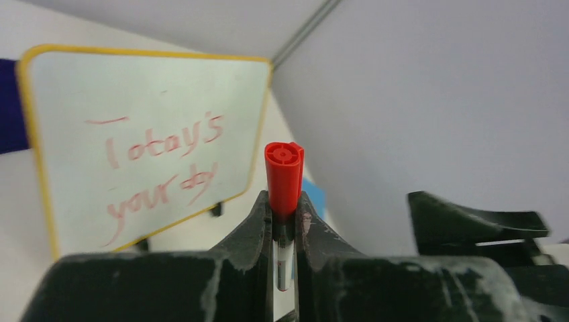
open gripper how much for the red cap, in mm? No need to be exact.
12 millimeters
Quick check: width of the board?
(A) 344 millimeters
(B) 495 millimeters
A
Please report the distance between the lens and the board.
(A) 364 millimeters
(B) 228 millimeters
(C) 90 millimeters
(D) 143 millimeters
A
